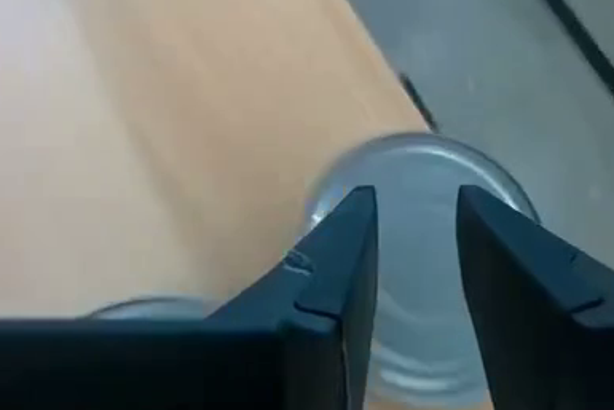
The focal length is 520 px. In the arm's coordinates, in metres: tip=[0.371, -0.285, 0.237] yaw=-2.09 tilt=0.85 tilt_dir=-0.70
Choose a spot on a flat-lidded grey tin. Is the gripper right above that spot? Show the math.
Flat-lidded grey tin: at (429, 326)
Where the gripper would land: (360, 291)
Gap right in the picture ~ 0.015 m
Gap up in the picture ~ -0.014 m
Picture right, in the arm's axes = (cos(yaw), sin(yaw)) = (cos(-2.09), sin(-2.09)) = (-0.496, -0.868)
Picture up, in the arm's axes = (-sin(yaw), cos(yaw)) = (0.868, -0.496)
Move = gap right * picture right + gap up * picture up = 0.015 * (-0.496, -0.868) + (-0.014) * (0.868, -0.496) = (-0.020, -0.006) m
Target = tip + move = (0.371, -0.285) + (-0.020, -0.006) = (0.351, -0.291) m
Length of the move = sqrt((-0.020)**2 + (-0.006)**2) = 0.021 m
Lined up (within 0.02 m)? 0.021 >= 0.02, so no
